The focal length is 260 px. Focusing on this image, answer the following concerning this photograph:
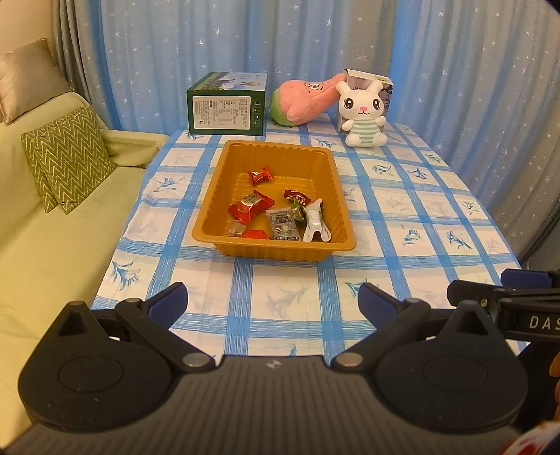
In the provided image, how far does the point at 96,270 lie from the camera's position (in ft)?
2.368

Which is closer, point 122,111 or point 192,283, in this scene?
point 192,283

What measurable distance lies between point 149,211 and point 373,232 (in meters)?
0.404

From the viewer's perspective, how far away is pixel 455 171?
2.866 feet

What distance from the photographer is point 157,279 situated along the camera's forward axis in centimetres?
34.1

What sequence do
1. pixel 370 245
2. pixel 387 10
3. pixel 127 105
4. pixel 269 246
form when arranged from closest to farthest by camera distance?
pixel 269 246, pixel 370 245, pixel 387 10, pixel 127 105

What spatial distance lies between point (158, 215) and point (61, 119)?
0.962 metres

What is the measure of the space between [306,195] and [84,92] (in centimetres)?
137.1

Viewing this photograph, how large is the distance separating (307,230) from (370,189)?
218mm

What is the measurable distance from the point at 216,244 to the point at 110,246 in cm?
66.3

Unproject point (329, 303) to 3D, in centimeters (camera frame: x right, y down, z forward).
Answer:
(7.7, 11.0, 33.5)

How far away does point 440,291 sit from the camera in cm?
34.8

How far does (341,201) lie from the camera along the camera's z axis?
39.5 cm

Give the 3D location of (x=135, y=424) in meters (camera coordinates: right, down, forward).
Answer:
(-0.027, 0.040, 0.035)

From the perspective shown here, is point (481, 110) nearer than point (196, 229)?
No

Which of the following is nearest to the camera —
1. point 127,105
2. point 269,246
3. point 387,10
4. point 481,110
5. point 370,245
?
point 269,246

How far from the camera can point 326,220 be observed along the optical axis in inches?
16.77

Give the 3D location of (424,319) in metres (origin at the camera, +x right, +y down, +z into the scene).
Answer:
(0.055, 0.035, 0.078)

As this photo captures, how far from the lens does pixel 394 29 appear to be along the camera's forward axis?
0.656m

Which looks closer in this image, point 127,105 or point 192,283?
point 192,283

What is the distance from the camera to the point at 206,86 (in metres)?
0.610

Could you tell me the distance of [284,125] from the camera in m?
0.728

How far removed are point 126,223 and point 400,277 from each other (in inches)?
18.52
